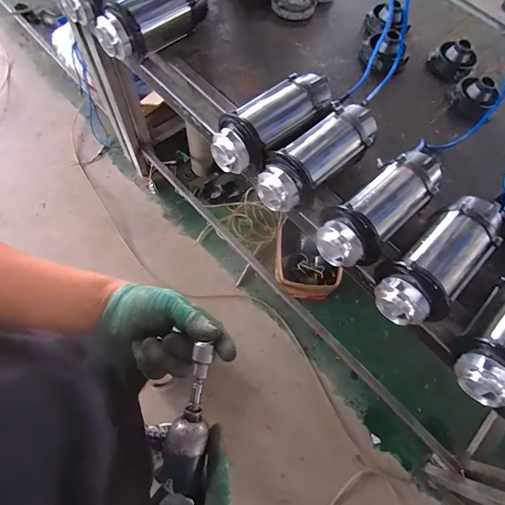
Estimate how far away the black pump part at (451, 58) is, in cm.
94.5
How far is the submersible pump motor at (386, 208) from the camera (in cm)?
67.3
